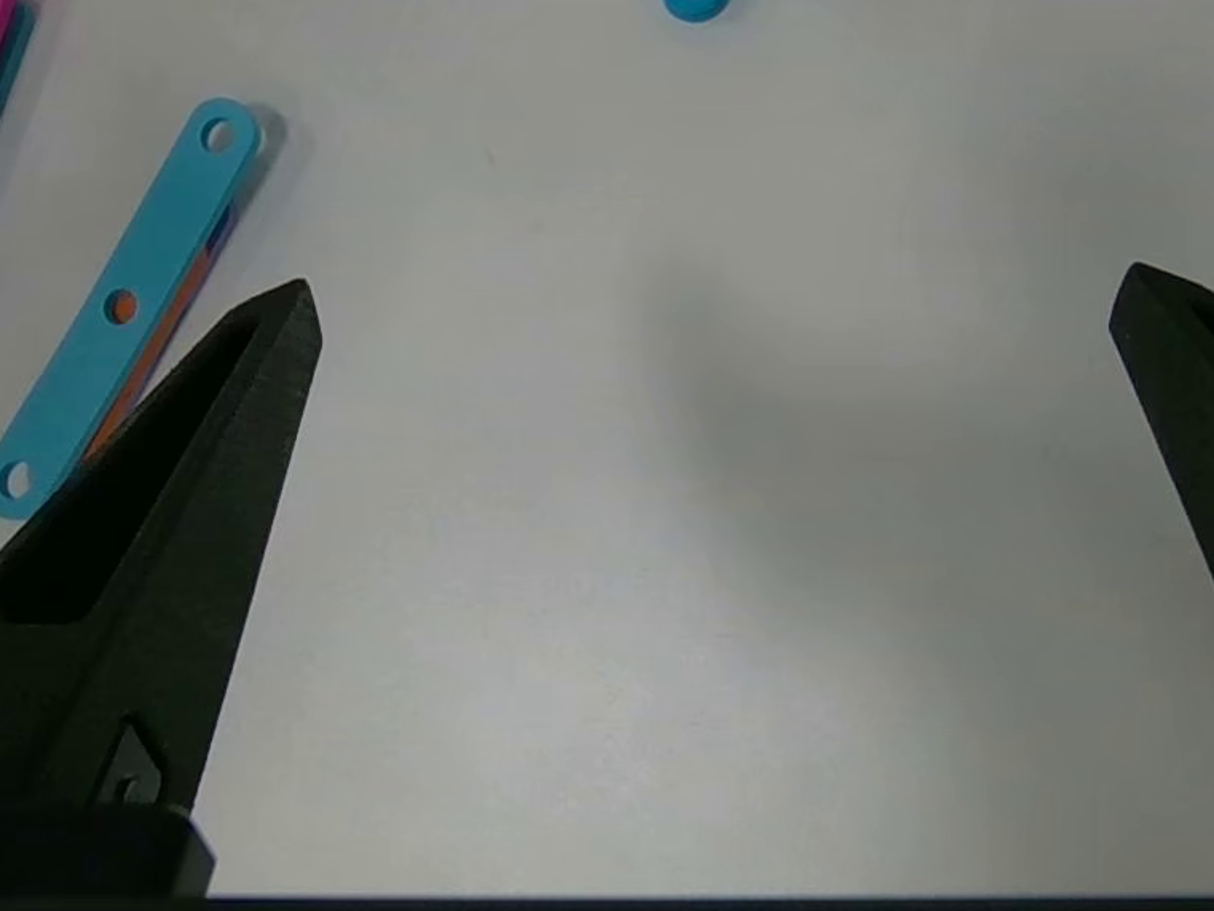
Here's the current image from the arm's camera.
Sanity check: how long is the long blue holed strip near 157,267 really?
11.7cm.
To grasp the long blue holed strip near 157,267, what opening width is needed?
2.2cm.
